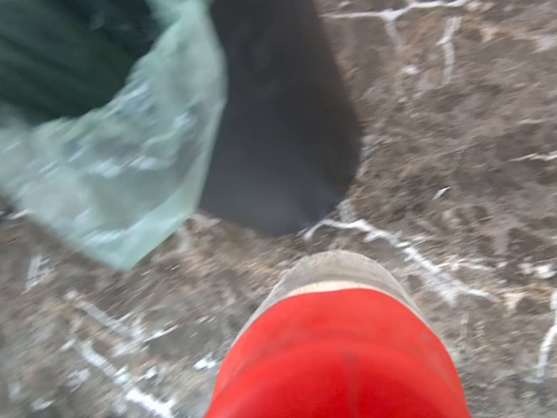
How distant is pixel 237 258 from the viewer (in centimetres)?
42.0

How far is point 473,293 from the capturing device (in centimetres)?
31.2

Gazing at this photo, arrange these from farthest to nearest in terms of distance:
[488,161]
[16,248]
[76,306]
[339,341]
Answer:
[16,248] → [76,306] → [488,161] → [339,341]

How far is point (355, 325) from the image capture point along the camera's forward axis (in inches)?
3.24

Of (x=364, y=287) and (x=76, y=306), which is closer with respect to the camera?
(x=364, y=287)

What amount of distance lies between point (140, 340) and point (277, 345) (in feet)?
1.352

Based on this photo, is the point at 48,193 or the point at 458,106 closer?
the point at 48,193

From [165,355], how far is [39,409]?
0.184 m

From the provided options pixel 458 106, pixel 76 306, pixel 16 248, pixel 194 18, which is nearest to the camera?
pixel 194 18

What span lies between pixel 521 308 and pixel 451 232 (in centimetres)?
8.6

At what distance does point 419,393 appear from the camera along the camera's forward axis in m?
0.070

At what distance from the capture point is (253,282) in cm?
40.5

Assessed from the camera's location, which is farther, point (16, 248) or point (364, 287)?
point (16, 248)

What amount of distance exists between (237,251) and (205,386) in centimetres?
13.5

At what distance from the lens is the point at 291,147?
0.269 meters

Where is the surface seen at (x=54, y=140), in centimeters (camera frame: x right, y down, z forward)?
(-9.0, -2.5, 17.6)

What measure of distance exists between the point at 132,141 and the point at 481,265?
0.293 m

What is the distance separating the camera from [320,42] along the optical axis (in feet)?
0.844

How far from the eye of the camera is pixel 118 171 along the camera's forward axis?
0.161 meters

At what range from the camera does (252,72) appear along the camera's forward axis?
202 mm

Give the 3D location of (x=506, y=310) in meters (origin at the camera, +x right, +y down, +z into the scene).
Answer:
(0.199, 0.082, 0.297)

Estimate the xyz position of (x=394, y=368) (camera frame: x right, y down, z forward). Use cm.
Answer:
(2.3, 3.0, 7.1)

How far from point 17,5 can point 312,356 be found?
29.9 centimetres
